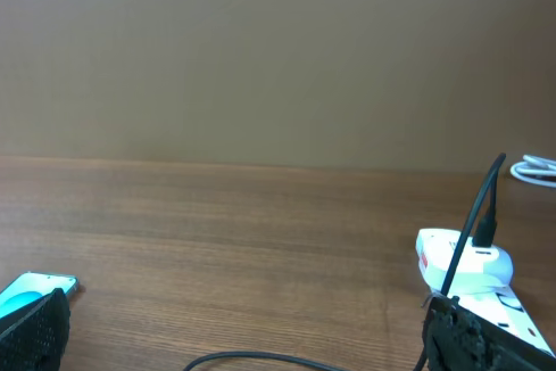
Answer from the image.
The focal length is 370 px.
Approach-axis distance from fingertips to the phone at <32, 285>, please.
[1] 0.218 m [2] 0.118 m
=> 1
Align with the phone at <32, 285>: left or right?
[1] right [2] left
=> 2
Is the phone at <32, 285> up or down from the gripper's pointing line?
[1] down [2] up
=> 1
